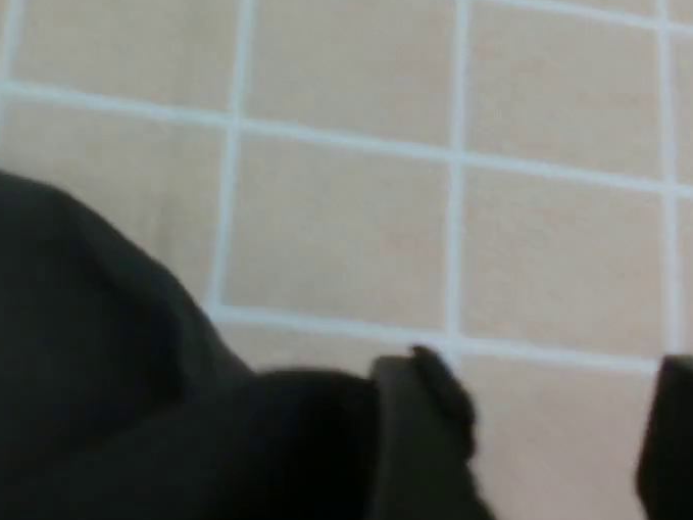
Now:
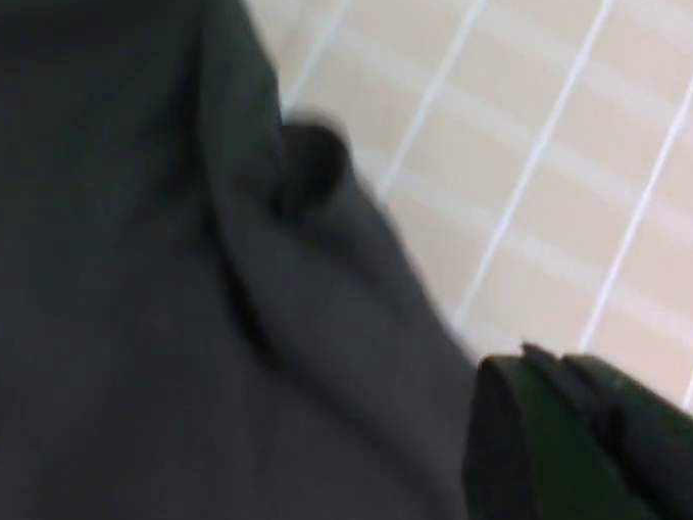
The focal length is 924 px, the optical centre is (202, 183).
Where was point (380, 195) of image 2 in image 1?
hidden
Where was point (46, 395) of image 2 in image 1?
out of view
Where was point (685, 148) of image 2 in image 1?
out of view
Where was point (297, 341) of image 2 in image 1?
out of view
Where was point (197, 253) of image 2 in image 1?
out of view
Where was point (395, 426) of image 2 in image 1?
out of view
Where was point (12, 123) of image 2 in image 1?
out of view
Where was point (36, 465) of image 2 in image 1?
out of view
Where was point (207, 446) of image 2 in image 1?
out of view
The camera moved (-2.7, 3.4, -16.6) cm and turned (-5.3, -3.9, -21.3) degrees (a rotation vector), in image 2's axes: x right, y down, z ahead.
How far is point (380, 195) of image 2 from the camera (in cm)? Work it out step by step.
Match in image 1: hidden, so can't triangulate
Estimated depth ~ 34.2 cm
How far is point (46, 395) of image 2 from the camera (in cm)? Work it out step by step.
Match in image 1: out of view, so can't triangulate
Estimated depth ~ 31.2 cm
